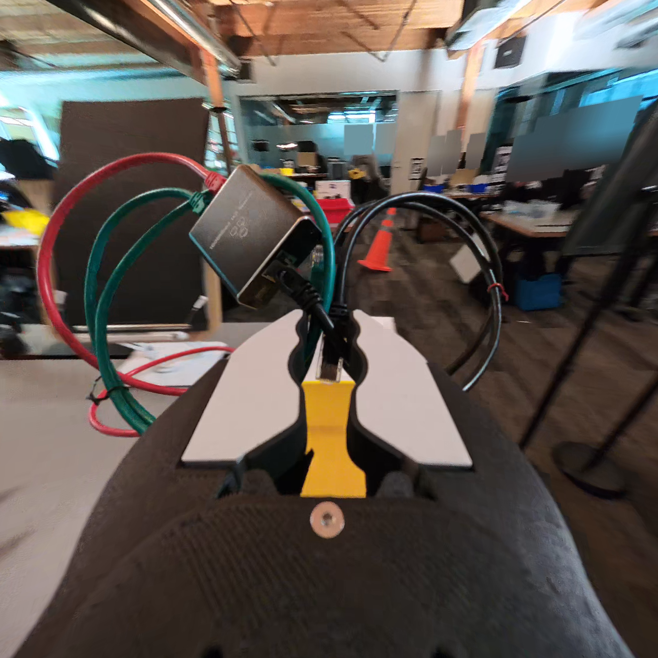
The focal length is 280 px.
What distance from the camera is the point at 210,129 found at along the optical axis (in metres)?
0.54

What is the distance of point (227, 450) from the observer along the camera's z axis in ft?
0.22

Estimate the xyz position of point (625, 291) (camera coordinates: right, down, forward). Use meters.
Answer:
(2.659, -0.337, 2.477)

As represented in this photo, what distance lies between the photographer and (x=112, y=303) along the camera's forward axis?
525mm

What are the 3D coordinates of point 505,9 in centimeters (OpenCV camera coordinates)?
(211.0, -381.3, 329.7)

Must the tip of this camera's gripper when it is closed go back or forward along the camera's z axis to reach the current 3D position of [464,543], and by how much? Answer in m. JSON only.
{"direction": "back", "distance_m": 0.098}

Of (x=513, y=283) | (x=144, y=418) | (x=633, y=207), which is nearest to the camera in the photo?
(x=144, y=418)

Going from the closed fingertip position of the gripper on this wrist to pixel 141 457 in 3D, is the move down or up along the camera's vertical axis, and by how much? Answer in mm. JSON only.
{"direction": "down", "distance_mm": 37}

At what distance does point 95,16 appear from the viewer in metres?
3.12

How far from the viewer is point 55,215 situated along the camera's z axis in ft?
0.54

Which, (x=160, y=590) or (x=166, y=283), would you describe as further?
(x=166, y=283)

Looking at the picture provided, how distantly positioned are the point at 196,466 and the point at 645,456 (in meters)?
1.91

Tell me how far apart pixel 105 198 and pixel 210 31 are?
18.520 feet

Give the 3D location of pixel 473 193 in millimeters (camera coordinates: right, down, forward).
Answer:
(2080, -1943, 3967)

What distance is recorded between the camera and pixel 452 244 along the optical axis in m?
4.17

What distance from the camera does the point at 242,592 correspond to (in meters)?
0.04

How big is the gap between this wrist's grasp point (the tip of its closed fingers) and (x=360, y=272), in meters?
3.13

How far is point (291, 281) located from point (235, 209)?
5.0 centimetres

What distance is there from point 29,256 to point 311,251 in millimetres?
2915

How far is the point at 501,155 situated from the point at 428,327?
1.61 metres

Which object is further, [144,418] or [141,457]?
[144,418]

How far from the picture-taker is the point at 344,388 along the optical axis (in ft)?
1.51

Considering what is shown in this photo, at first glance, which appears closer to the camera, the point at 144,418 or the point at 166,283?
the point at 144,418

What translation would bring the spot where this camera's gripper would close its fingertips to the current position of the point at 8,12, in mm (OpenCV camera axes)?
(-5068, -5001, 4218)

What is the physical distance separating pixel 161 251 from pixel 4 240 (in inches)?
92.17

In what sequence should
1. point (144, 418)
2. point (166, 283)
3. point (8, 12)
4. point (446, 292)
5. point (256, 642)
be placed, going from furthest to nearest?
point (8, 12), point (446, 292), point (166, 283), point (144, 418), point (256, 642)

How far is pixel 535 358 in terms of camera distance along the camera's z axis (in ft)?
5.91
